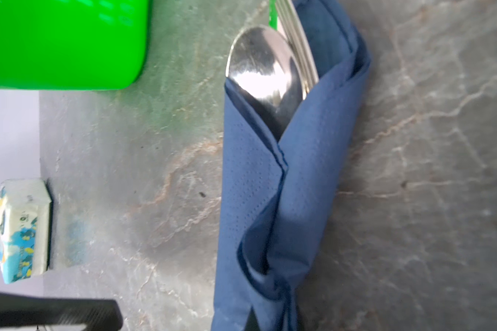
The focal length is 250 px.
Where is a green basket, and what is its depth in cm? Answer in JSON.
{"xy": [36, 22], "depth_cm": 13.0}
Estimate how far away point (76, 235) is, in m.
0.329
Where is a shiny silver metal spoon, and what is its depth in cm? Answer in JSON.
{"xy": [262, 63], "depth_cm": 9.5}
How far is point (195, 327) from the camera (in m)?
0.157
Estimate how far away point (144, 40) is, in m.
0.184
